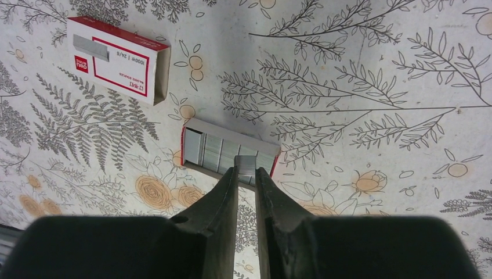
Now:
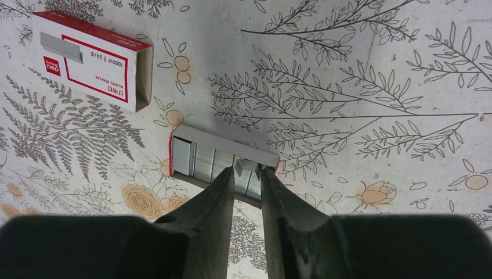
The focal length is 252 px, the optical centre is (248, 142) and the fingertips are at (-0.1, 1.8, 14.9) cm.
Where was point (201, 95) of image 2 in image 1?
[212, 91]
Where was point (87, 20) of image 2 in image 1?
[113, 24]
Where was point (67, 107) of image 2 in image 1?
[89, 102]
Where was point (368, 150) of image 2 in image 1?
[361, 141]
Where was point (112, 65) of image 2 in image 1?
[135, 63]
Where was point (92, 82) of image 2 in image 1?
[116, 79]
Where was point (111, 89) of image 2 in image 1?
[132, 85]
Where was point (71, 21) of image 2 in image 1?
[99, 25]
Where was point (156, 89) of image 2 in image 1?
[171, 85]
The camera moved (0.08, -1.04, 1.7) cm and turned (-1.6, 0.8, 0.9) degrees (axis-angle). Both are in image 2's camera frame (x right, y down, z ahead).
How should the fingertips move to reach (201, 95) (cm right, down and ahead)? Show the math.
Match in image 1: (212, 91)
Lens distortion: small
Corrected for the turn = (212, 91) rotated by (1.6, -0.8, -0.9) degrees = (207, 84)
Parallax in y = 84 - 95 = -11 px
Pixels from centre = 84 - 142 = -58 px
Depth = (focal length * move down - pixels from centre * move ahead) / parallax = (252 * (-1.04) - (-58) * 1.7) / (-11) = (-262.08 - (-98.6)) / (-11) = -163.48 / (-11) = 14.9 cm
Right of the camera = (x - centre x) * depth / focal length = (201 - 248) * 14.9 / 252 = -2.8 cm
Down from the camera = (y - centre y) * depth / focal length = (95 - 142) * 14.9 / 252 = -2.8 cm
Offset = (right, down, depth) - fingertips = (-2.8, -2.8, 14.9) - (-0.1, 1.8, 14.9) = (-2.7, -4.6, 0.0) cm
Is that point where the fingertips would close? no
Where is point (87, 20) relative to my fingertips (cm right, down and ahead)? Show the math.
Match in image 1: (113, 24)
Lens distortion: small
Corrected for the turn = (113, 24) rotated by (1.6, -0.8, -0.9) degrees = (105, 17)
Parallax in x = 105 - 87 = 18 px
Pixels from centre = 105 - 248 = -143 px
Depth = (focal length * move right - pixels from centre * move ahead) / parallax = (252 * 0.08 - (-143) * 1.7) / 18 = (20.16 - (-243.1)) / 18 = 263.26 / 18 = 14.6 cm
Right of the camera: about -9.5 cm
Down from the camera: about -7.1 cm
Offset = (right, down, depth) - fingertips = (-9.5, -7.1, 14.6) - (-0.1, 1.8, 14.9) = (-9.4, -8.9, -0.3) cm
Is that point where the fingertips would close? no
